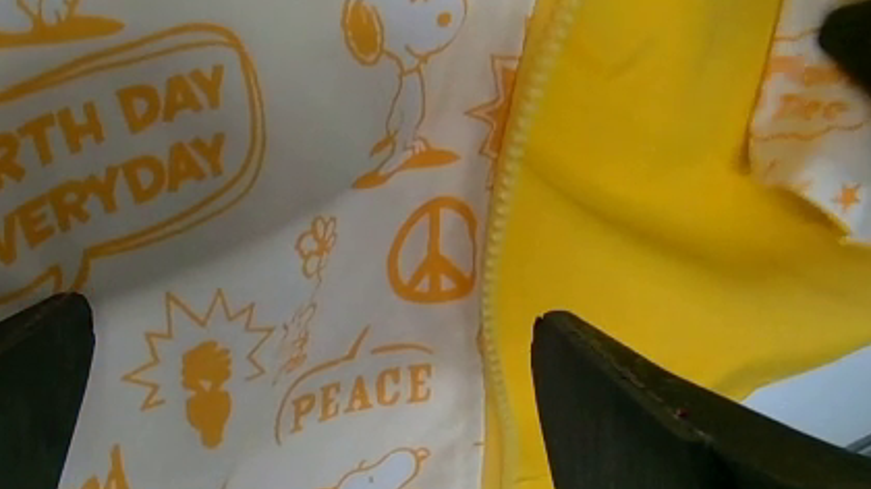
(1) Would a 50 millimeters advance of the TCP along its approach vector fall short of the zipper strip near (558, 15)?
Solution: yep
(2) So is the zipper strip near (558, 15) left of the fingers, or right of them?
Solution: Right, as far as I can tell.
